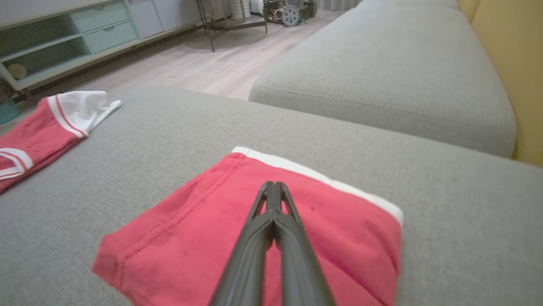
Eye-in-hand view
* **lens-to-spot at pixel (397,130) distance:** 41 cm
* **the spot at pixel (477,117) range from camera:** 37 cm
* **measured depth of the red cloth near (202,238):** 15 cm
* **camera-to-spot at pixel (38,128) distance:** 32 cm
